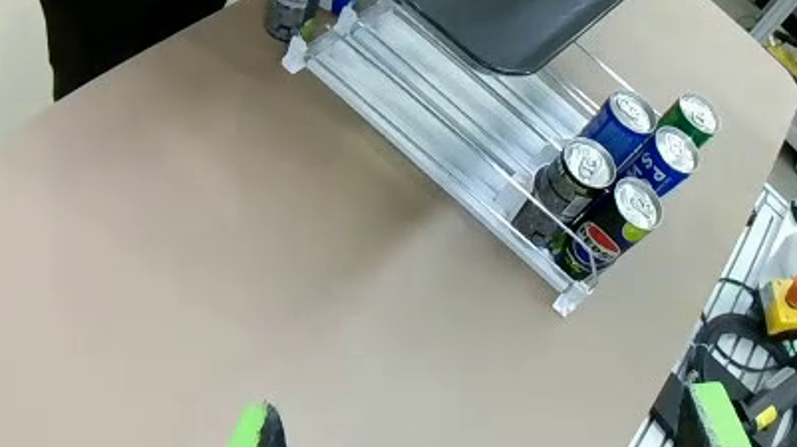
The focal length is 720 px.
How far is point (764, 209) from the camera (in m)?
1.092
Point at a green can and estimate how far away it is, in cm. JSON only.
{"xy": [694, 116], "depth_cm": 67.7}
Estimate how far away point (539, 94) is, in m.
0.815
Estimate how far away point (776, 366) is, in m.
0.925
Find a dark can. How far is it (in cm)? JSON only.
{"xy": [579, 175], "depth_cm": 60.2}
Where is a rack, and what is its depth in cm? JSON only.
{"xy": [478, 130], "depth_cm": 75.1}
